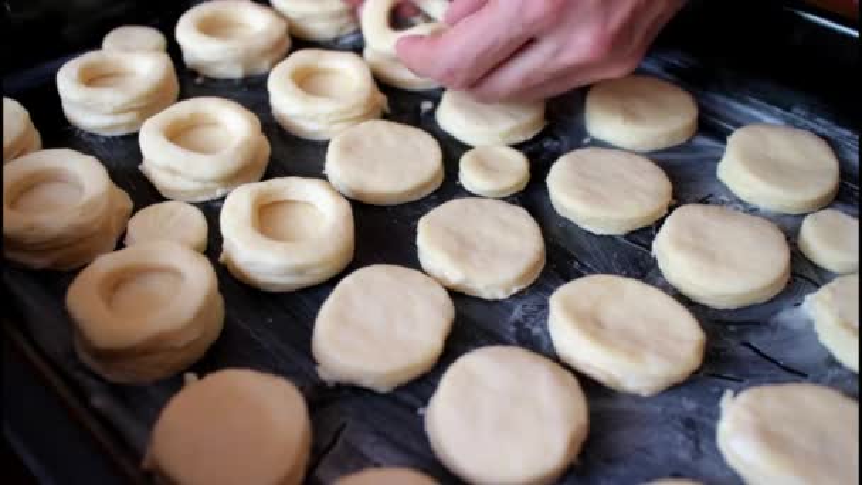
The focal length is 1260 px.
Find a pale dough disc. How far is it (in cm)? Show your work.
Position in the image: (624, 333)
Edge pixels: (549, 305), (702, 360)
Apparent size = √((702 - 549)² + (360 - 305)²) = 163 px
Actual size ≈ 6.5 cm
Depth = focal length × actual size / apparent size = 1260 × 6.5 / 163 = 50.2 cm
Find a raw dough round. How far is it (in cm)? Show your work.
Position in the image: (145, 312)
Edge pixels: (74, 341), (217, 282)
Apparent size = √((217 - 74)² + (341 - 282)²) = 155 px
Actual size ≈ 5.9 cm
Depth = focal length × actual size / apparent size = 1260 × 5.9 / 155 = 48.0 cm
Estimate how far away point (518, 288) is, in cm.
53.0
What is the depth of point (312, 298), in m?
0.526
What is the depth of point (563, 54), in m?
0.550
